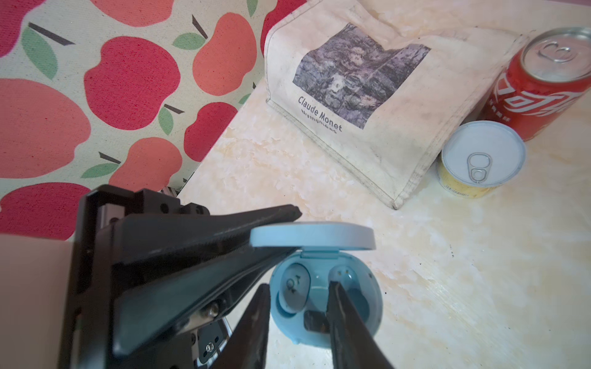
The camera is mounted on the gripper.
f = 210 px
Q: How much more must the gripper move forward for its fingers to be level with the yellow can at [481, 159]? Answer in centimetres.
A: 15.5 cm
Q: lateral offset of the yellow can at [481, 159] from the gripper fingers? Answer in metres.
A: 0.205 m to the right
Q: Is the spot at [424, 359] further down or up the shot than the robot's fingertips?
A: down
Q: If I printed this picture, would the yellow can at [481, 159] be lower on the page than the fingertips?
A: no
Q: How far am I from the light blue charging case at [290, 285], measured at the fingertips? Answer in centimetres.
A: 0.9 cm
